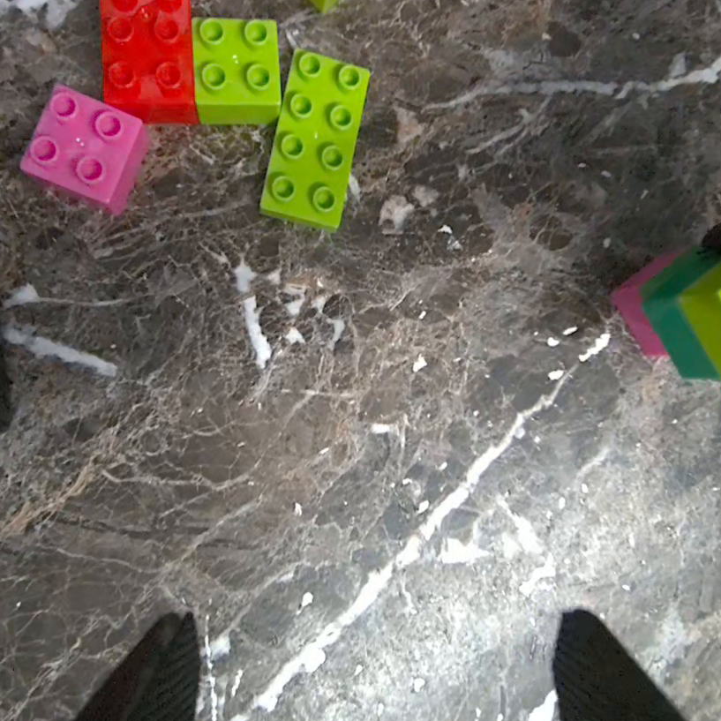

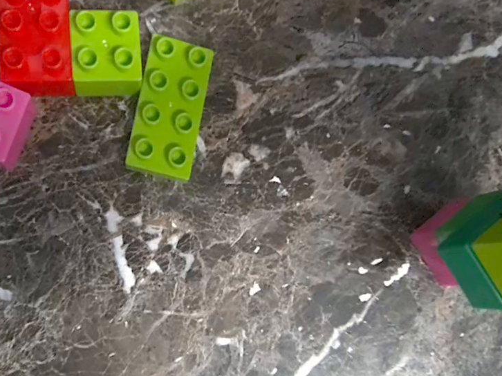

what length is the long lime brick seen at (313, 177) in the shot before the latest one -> 0.064 meters
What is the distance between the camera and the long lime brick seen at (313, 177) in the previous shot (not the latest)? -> 0.233 meters
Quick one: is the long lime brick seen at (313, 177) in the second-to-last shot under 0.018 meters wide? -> No
